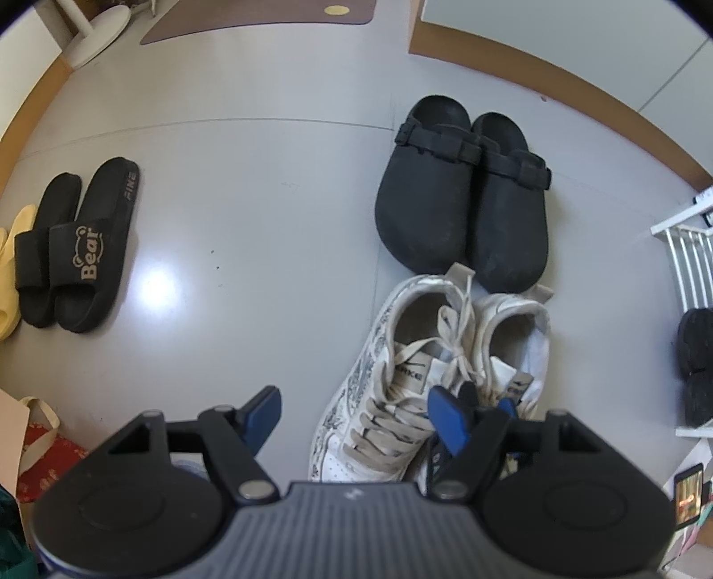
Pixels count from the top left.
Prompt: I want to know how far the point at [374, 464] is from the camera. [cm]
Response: 28.7 cm

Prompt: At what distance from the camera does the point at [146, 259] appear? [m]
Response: 0.389 m

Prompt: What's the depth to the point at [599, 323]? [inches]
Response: 15.5 in

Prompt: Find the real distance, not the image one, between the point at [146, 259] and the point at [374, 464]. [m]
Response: 0.388 m

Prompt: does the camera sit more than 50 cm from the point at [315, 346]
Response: No

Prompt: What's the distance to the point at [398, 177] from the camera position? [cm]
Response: 36.3 cm

